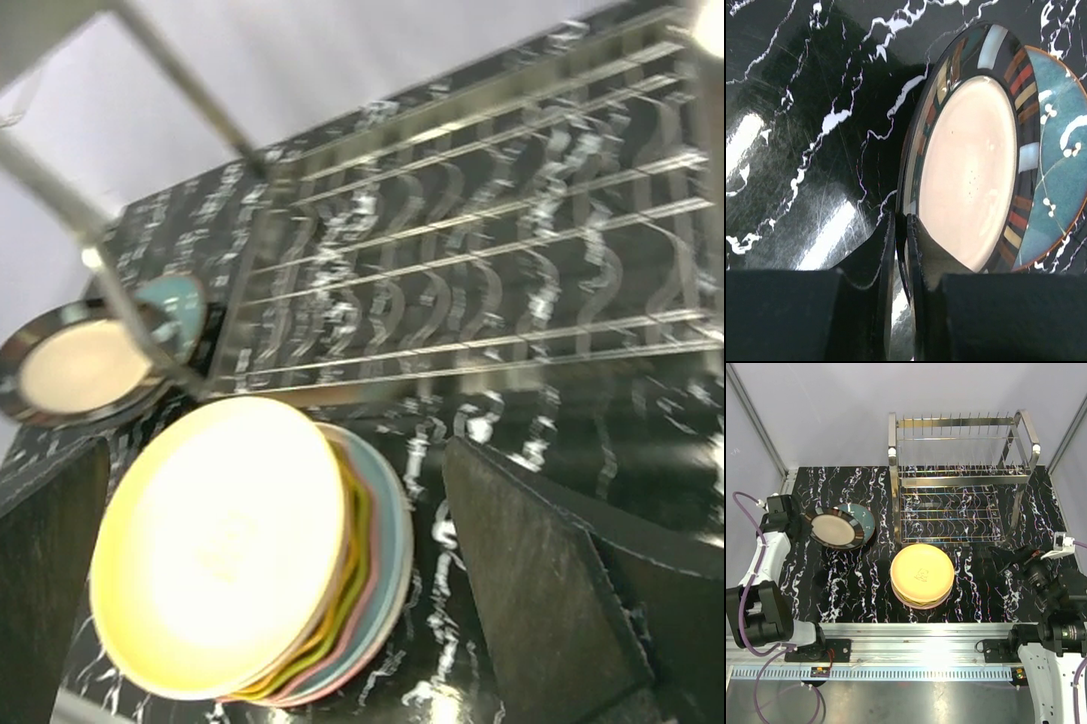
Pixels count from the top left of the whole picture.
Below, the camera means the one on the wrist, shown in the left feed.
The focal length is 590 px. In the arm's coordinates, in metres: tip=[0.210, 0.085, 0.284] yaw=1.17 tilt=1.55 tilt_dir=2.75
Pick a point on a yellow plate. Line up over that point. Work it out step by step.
Yellow plate: at (216, 559)
Where the gripper would land: (567, 653)
Offset right in the picture ≈ -0.193 m
Offset up in the picture ≈ 0.073 m
Picture right, in the arm's axes = (cos(yaw), sin(yaw)) = (cos(1.17), sin(1.17)) = (0.390, 0.921)
Picture up, in the arm's axes = (-sin(yaw), cos(yaw)) = (-0.921, 0.390)
Move = offset right · picture right + offset up · picture up = -0.193 · (0.390, 0.921) + 0.073 · (-0.921, 0.390) = (-0.143, -0.149) m
New position = tip + move = (0.210, 0.085) + (-0.143, -0.149) = (0.067, -0.064) m
Length of the move = √((-0.143)² + (-0.149)²) = 0.207 m
Lined up before moving (within 0.02 m)? 0.207 ≥ 0.02, so no
